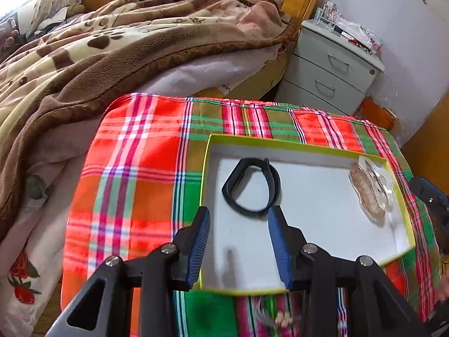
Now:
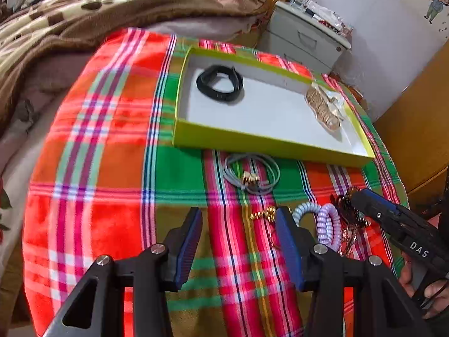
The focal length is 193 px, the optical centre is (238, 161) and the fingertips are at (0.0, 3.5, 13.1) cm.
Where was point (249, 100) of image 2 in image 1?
[288, 199]
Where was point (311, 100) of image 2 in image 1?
[356, 176]
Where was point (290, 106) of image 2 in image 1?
[332, 193]
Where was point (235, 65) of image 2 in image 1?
[269, 151]
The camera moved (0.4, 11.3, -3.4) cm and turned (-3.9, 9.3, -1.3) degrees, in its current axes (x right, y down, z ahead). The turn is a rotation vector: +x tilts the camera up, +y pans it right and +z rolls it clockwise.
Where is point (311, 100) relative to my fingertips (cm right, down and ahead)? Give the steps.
Match in image 1: (356, 176)
Lens distortion: too large to triangulate
Depth ≈ 28.7 cm
Right of the camera ≈ 11.9 cm
Down from the camera ≈ -9.9 cm
From the fingertips = (right, down, depth) - fingertips = (11.9, -9.9, 28.7) - (0.0, 3.5, 13.1) = (11.9, -13.4, 15.6) cm
Would closing now pinch that exact spot? no
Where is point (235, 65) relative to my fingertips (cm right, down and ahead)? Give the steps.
Match in image 1: (269, 151)
Lens distortion: too large to triangulate
Depth ≈ 25.6 cm
Right of the camera ≈ -0.4 cm
Down from the camera ≈ -14.0 cm
From the fingertips = (right, down, depth) - fingertips = (-0.4, -14.0, 25.6) - (0.0, 3.5, 13.1) = (-0.4, -17.5, 12.5) cm
Would closing now pinch that exact spot? no
